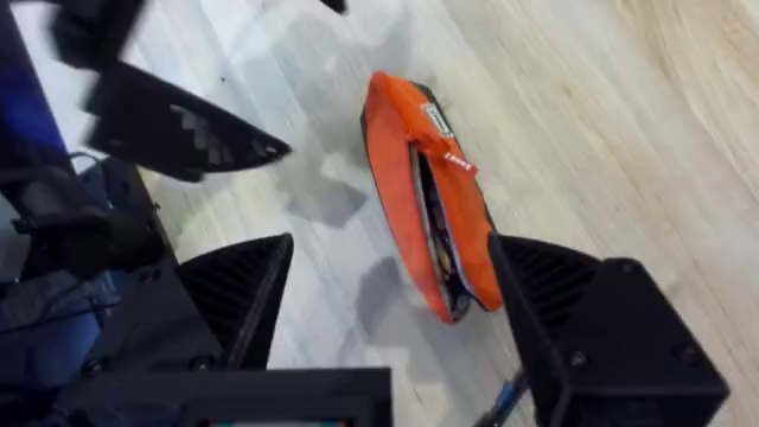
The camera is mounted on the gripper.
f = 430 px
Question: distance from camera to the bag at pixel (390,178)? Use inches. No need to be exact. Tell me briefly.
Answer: Maybe 15 in.

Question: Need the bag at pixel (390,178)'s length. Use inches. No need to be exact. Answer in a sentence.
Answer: I make the bag at pixel (390,178) about 9 in.

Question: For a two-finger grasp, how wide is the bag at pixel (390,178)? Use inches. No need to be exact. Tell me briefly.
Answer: Somewhere near 3 in.

